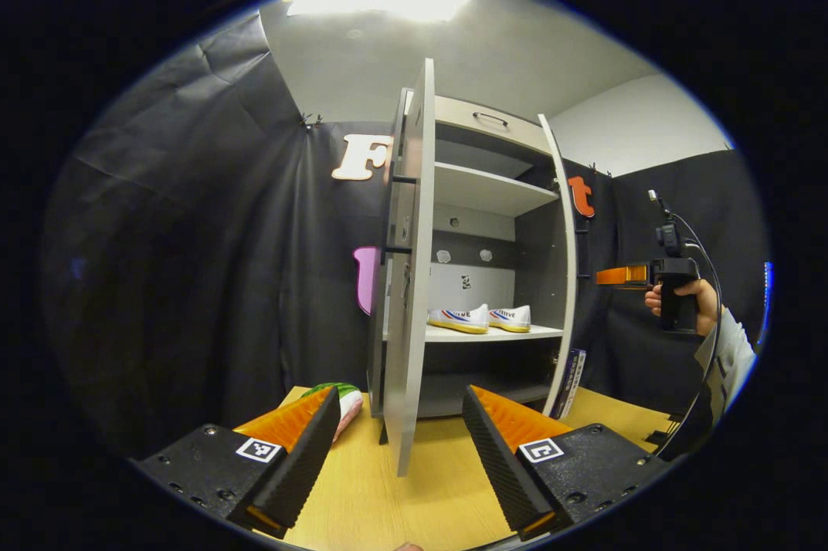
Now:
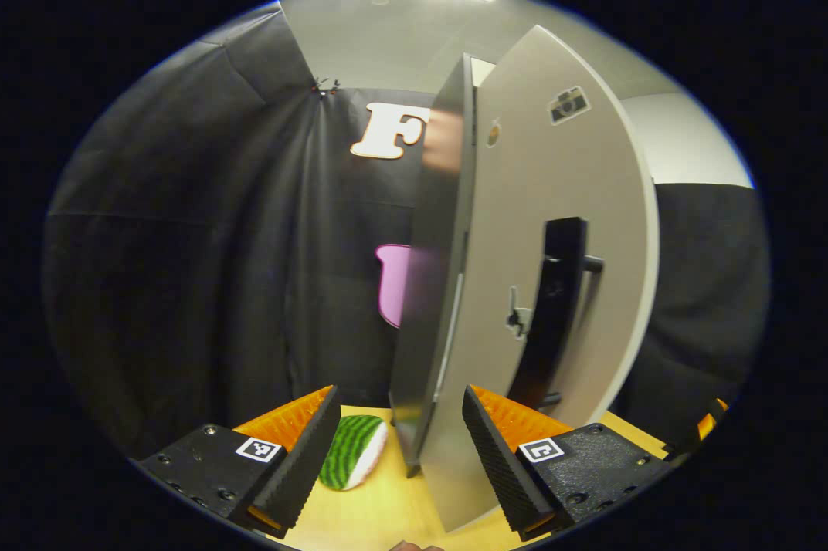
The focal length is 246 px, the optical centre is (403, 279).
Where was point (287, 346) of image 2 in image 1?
[281, 340]
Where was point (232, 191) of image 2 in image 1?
[241, 204]
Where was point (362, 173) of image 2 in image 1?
[341, 192]
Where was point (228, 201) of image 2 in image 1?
[237, 211]
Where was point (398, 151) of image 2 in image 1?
[369, 173]
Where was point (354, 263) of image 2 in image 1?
[337, 266]
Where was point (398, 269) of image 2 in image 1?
[371, 266]
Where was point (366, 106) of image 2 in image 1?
[343, 137]
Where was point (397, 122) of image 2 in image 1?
[367, 149]
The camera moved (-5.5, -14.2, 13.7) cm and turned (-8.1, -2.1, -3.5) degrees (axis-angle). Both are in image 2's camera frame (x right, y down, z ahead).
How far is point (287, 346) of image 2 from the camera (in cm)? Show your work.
Same point in image 1: (281, 340)
Lens distortion: too large to triangulate
Depth by eye ~ 74.3 cm
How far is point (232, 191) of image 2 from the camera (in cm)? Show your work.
Same point in image 1: (241, 204)
Lens distortion: too large to triangulate
Depth by eye ~ 44.6 cm
